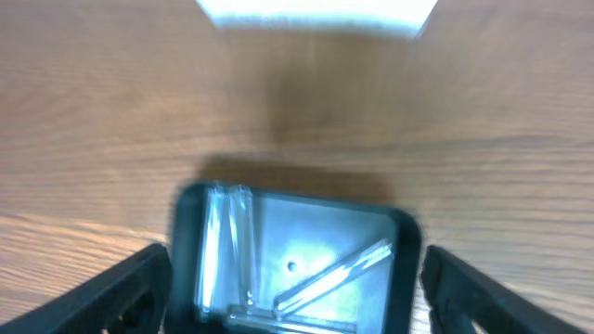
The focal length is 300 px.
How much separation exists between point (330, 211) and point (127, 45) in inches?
9.26

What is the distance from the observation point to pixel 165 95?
0.886 ft

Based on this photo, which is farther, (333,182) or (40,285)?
(40,285)

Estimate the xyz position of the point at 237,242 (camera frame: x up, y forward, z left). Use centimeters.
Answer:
(-6.2, 25.9, 5.0)

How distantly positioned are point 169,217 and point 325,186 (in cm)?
14.0

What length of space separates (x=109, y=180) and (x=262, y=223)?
0.15 m

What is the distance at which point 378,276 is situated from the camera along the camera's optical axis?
24.6cm

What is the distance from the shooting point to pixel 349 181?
0.825 feet

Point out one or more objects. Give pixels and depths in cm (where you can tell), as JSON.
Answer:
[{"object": "black tray", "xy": [190, 269], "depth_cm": 25.3}, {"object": "white rack", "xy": [316, 9]}]

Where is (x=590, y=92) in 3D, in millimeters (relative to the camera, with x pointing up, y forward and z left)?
(59, 232, -226)

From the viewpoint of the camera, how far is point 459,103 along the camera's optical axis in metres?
0.24

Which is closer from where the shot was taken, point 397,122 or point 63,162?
point 397,122

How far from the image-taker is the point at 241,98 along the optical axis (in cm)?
26.2

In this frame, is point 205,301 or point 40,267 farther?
point 40,267

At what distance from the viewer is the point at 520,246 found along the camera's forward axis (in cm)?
23.7

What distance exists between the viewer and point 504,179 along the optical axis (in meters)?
0.24

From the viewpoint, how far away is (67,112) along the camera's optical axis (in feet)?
0.92

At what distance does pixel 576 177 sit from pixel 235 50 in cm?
29.2
